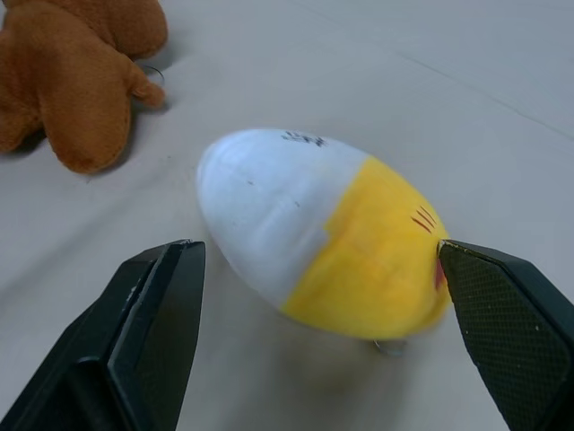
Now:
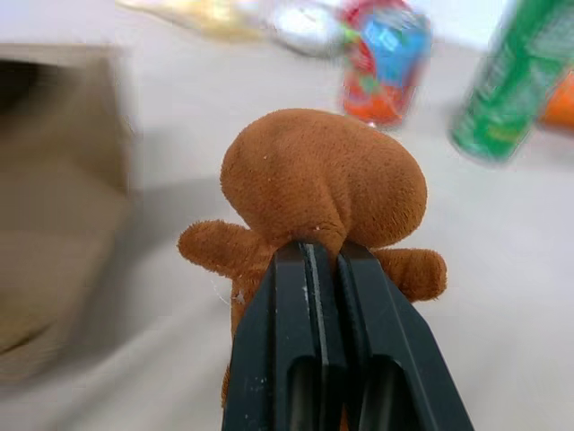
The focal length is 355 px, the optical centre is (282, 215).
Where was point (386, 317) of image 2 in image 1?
on the gripper
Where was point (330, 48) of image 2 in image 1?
out of view
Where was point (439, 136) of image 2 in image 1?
out of view
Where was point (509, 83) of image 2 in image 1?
out of view
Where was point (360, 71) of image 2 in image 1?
out of view
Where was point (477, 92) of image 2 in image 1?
out of view
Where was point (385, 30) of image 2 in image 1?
out of view
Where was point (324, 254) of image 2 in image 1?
on the gripper
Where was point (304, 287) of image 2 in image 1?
on the gripper
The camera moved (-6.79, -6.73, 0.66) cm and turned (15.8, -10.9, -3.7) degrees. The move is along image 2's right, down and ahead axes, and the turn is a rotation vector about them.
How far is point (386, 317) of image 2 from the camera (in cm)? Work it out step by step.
In image 1: it moves with the camera, so can't triangulate
Estimated depth ≈ 6.5 cm
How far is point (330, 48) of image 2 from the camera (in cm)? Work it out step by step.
In image 1: out of view, so can't triangulate
Estimated depth ≈ 42.0 cm
